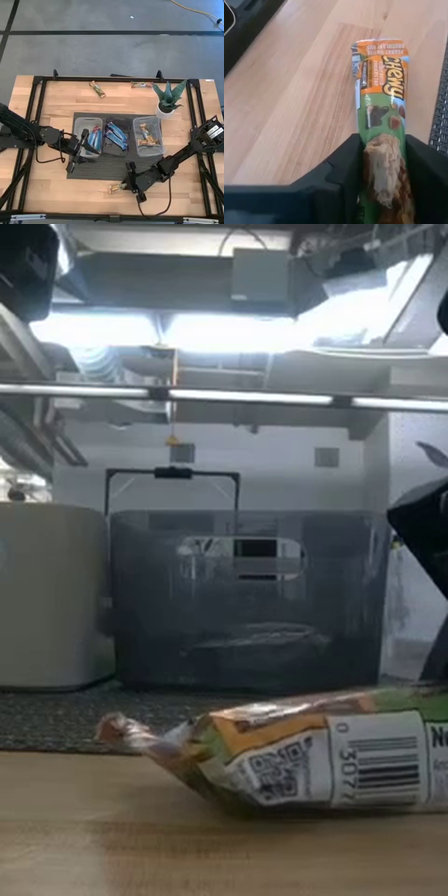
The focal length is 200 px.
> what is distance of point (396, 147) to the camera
about 8.8 cm
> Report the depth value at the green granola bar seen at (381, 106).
about 10.0 cm
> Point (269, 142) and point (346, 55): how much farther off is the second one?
about 2.5 cm
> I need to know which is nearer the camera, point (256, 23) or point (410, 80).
point (410, 80)
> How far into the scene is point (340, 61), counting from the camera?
about 14.8 cm
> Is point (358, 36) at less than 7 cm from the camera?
no
